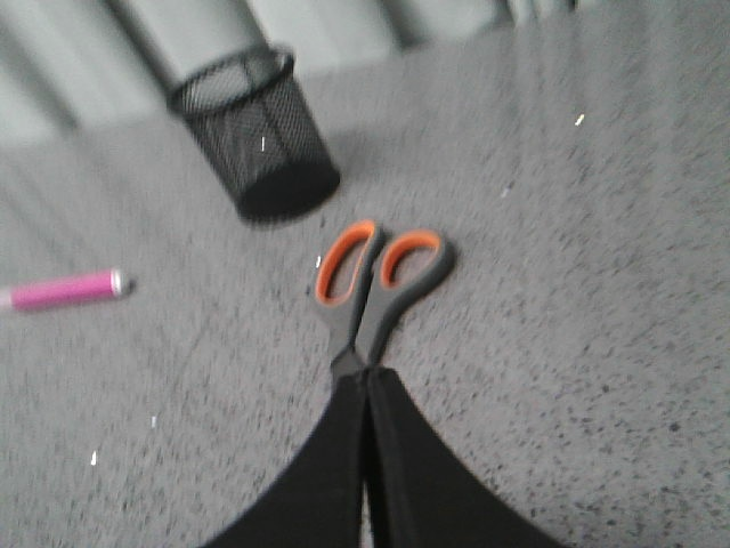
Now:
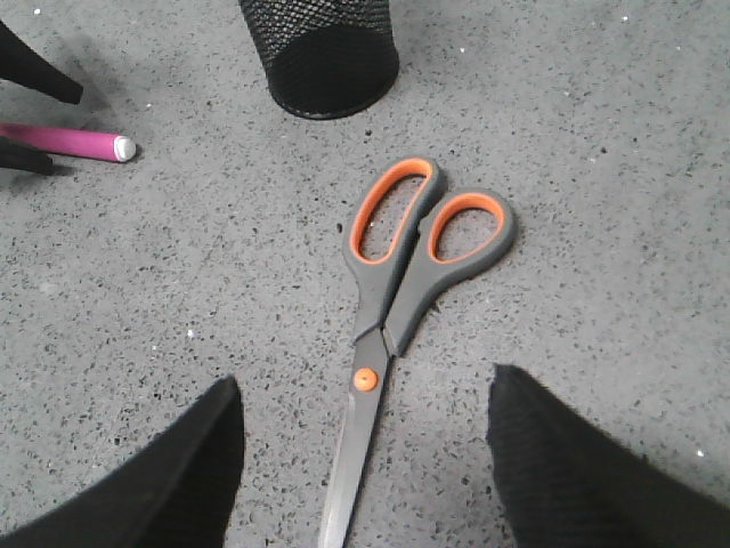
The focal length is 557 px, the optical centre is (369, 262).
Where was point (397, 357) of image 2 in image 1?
[371, 368]
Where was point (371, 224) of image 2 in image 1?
[334, 280]
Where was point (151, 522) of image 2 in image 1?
on the gripper
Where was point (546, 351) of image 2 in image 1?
[499, 331]
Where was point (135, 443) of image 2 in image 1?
[142, 502]
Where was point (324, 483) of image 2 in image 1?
hidden
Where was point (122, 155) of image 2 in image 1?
[118, 287]
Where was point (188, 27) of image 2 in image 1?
[169, 192]
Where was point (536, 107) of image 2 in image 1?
[453, 172]
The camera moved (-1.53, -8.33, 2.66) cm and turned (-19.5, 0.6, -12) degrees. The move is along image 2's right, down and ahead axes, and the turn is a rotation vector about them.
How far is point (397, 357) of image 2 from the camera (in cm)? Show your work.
Same point in image 1: (371, 368)
Lens distortion: small
Corrected for the turn = (371, 368) rotated by (19.5, -0.6, 12) degrees = (363, 175)
Parallax in y = 175 - 357 = -182 px
Pixels from centre = 175 - 262 = -87 px
Depth = (focal length * move down - pixels from centre * move ahead) / parallax = (557 * (-8.33) - (-87) * 2.66) / (-182) = (-4639.81 - (-231.42)) / (-182) = -4408.39 / (-182) = 24.2 cm
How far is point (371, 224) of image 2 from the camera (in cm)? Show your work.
Same point in image 1: (334, 280)
Lens distortion: small
Corrected for the turn = (334, 280) rotated by (19.5, -0.6, 12) degrees = (344, 77)
Parallax in y = 77 - 224 = -147 px
Pixels from centre = 77 - 262 = -185 px
Depth = (focal length * move down - pixels from centre * move ahead) / parallax = (557 * (-8.33) - (-185) * 2.66) / (-147) = (-4639.81 - (-492.1)) / (-147) = -4147.71 / (-147) = 28.2 cm
